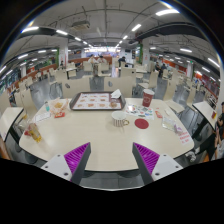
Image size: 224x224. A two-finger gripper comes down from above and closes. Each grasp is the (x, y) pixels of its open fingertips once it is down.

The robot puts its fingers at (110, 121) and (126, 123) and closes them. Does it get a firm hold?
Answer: Yes

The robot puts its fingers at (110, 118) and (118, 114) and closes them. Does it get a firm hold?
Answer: No

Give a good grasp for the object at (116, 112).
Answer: [[110, 118], [126, 118]]

